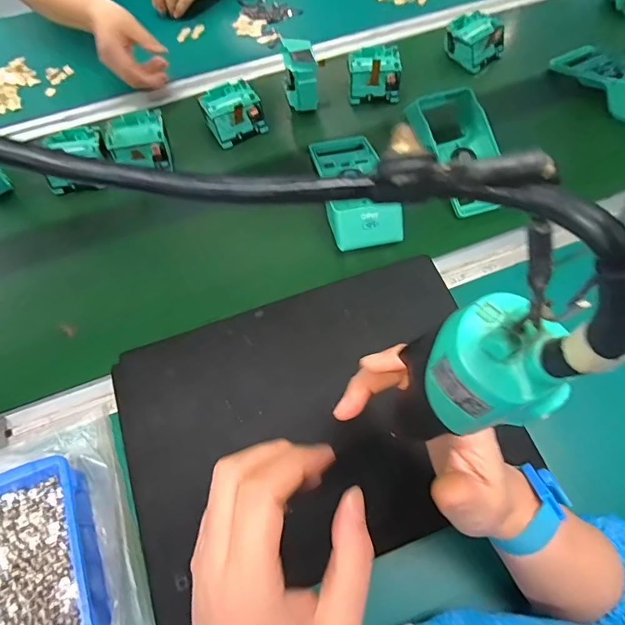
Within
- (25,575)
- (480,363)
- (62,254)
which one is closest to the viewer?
(480,363)

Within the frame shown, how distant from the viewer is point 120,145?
57.6 centimetres

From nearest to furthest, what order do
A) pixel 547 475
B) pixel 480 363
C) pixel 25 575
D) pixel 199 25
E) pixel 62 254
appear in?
1. pixel 480 363
2. pixel 547 475
3. pixel 25 575
4. pixel 62 254
5. pixel 199 25

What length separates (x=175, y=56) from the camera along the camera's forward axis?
70.3cm

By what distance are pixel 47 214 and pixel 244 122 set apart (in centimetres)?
29.0

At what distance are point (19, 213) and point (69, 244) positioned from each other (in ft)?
0.331

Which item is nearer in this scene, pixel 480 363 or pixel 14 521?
pixel 480 363

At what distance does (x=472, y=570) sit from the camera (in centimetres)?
40.1

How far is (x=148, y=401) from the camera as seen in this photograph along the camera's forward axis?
428 millimetres

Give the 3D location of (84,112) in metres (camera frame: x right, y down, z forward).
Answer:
(-0.341, -0.300, 0.657)

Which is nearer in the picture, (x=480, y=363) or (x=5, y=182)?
(x=480, y=363)

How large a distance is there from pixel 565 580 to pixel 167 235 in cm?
52.0

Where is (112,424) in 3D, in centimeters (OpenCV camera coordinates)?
(-19.5, 11.0, 42.9)

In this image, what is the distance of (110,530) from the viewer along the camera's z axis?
1.272 ft

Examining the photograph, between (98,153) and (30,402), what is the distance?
0.327m

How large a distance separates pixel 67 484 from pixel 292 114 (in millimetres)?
545

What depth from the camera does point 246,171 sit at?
1.976 ft

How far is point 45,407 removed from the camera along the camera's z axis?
455 mm

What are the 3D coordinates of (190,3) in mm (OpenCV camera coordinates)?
(-207, -523, 743)

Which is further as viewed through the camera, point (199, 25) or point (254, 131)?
point (199, 25)

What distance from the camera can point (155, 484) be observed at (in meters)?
0.398

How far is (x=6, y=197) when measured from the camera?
0.590 meters

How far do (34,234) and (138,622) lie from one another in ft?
1.507
